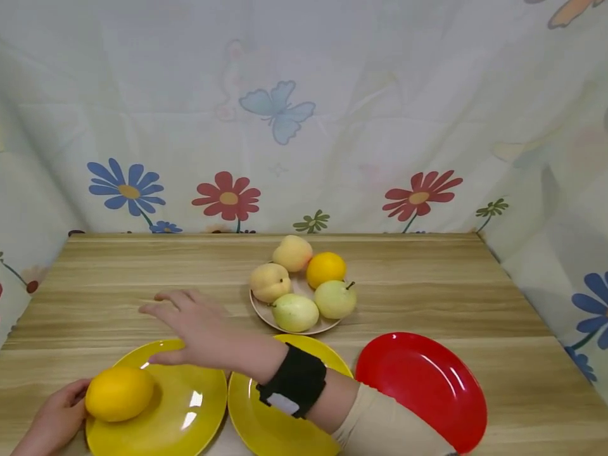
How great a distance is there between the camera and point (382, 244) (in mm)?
775

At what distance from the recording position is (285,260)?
62.0 cm

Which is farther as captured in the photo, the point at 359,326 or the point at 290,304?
the point at 359,326

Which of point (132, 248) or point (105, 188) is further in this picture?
point (132, 248)

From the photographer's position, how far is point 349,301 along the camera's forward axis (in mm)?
549

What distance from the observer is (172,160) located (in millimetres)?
575

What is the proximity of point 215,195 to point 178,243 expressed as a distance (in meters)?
0.166

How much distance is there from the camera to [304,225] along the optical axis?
2.487 ft

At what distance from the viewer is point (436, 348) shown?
0.540 meters

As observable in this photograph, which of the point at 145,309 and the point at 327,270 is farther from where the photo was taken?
the point at 327,270

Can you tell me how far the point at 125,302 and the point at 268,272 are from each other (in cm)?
29.3

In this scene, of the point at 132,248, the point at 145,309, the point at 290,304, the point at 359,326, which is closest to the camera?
the point at 145,309

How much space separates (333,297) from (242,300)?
0.188 m

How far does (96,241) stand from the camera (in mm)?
693

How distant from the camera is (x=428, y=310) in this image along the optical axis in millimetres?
647

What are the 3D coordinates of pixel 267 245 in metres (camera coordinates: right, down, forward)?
(-0.090, 0.046, 0.747)

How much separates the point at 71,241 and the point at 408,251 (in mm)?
795

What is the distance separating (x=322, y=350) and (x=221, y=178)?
410 mm

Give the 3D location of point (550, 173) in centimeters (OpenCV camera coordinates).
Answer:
(47.8, -11.7, 65.3)

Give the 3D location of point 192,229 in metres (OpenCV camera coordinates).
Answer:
(-0.275, 0.004, 0.743)

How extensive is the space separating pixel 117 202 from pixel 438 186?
0.694 meters

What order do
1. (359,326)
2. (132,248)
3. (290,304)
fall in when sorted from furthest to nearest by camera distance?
(132,248) > (359,326) > (290,304)

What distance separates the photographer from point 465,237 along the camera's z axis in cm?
81.4
